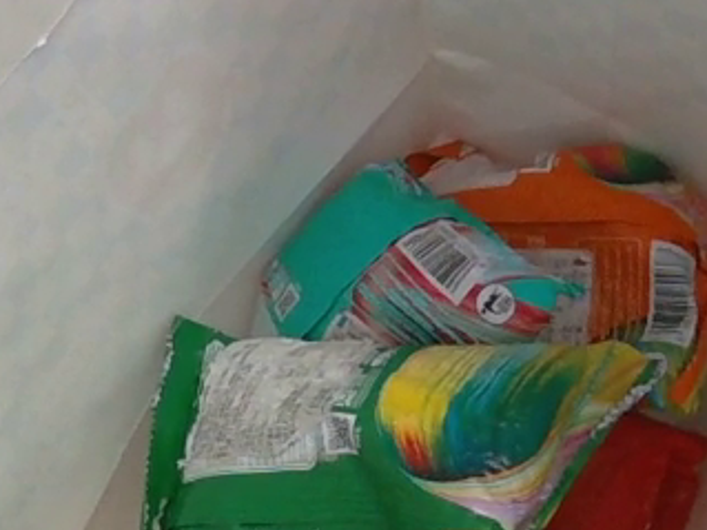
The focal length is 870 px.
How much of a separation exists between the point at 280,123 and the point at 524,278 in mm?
95

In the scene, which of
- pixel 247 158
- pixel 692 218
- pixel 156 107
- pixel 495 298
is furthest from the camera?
pixel 692 218

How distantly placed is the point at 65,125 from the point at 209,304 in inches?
4.55

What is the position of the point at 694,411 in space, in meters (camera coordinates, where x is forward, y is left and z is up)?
(0.289, -0.108, -0.047)

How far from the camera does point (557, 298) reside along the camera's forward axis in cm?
26.0

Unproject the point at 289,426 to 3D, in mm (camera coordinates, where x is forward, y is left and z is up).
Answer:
(251, 19, -47)

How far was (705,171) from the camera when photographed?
1.057ft

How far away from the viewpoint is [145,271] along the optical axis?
274mm

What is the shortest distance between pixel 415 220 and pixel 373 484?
0.321 ft

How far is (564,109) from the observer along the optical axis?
1.141 ft

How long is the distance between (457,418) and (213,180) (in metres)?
0.109

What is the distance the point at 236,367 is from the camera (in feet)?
0.951

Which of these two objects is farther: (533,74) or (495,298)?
(533,74)

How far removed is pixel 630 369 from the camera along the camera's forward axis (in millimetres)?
248

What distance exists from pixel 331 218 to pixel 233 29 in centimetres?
9.7

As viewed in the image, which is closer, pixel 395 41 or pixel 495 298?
pixel 495 298

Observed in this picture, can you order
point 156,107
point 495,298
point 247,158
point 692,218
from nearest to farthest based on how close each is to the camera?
point 156,107 → point 495,298 → point 247,158 → point 692,218

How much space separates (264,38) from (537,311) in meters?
0.115

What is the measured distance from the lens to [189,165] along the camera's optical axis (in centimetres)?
26.4

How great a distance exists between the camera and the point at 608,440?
29.5 centimetres

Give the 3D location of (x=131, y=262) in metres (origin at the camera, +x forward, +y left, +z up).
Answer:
(0.266, 0.070, 0.001)

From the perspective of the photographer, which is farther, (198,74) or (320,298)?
(320,298)

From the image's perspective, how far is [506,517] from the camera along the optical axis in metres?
0.216
